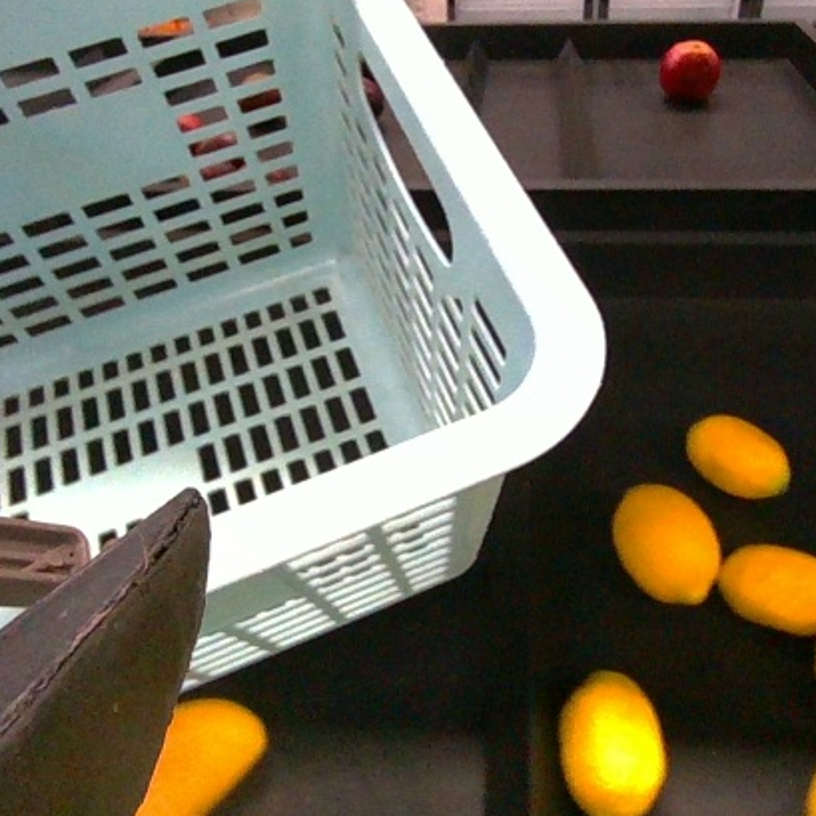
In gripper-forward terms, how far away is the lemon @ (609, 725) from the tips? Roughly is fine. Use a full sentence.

The axial distance from the jaws to the lemon @ (609, 725) is 183 millimetres.

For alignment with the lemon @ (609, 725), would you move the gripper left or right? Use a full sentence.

To line up with the lemon @ (609, 725), the gripper must shift right.

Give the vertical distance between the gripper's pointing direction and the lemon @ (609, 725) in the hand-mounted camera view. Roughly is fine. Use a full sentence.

In gripper coordinates, the vertical delta from the gripper's pointing axis to the lemon @ (609, 725) is 308 millimetres down.

